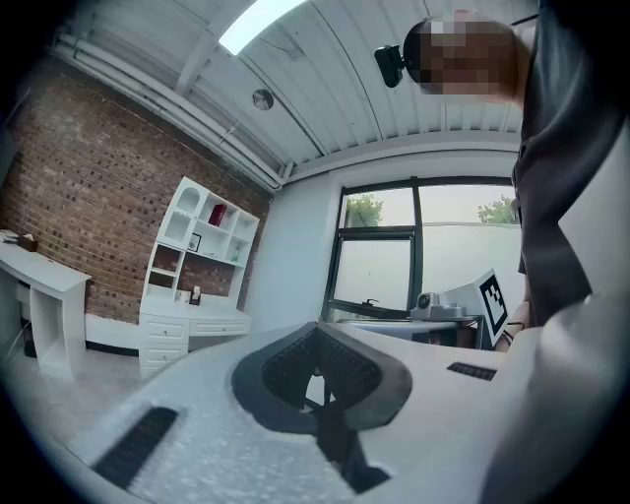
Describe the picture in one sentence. A fisheye view shows a room with a brick wall, white desks and shelves, a large dark-framed window, and a person in dark clothing standing on the right, with a pale surface bearing dark parts in the foreground.
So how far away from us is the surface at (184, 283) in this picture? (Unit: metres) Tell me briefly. 1.35 m.
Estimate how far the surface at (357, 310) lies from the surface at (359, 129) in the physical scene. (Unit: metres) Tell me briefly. Roughly 2.05 m.
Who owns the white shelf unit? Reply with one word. Unknown
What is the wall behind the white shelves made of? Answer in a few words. Brown brick
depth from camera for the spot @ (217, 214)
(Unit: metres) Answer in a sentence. It's roughly 1.48 m from the lens.
